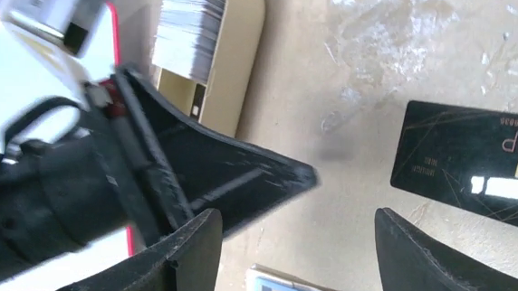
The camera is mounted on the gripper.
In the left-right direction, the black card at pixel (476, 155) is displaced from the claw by 93 millimetres right.
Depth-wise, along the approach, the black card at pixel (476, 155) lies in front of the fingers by 55 millimetres.
